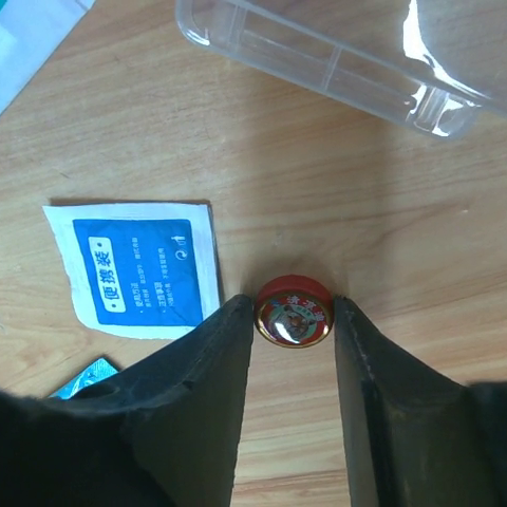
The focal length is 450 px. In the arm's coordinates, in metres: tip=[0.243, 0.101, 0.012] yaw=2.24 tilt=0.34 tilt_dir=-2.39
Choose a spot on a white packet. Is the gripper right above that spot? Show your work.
White packet: at (136, 248)
Spot straight below the gripper: (293, 305)
Offset right in the picture ≈ -0.047 m
Offset up in the picture ≈ 0.022 m
Picture right, in the arm's axes = (cos(yaw), sin(yaw)) = (cos(2.24), sin(2.24)) = (-0.620, 0.784)
Picture up, in the arm's axes = (-sin(yaw), cos(yaw)) = (-0.784, -0.620)
Move = offset right × picture right + offset up × picture up = -0.047 × (-0.620, 0.784) + 0.022 × (-0.784, -0.620) = (0.012, -0.050) m
Target = tip + move = (0.243, 0.101) + (0.012, -0.050) = (0.255, 0.051) m
Length of the move = √(0.012² + (-0.050)²) = 0.051 m
Lined up (within 0.02 m)? 0.051 ≥ 0.02, so no
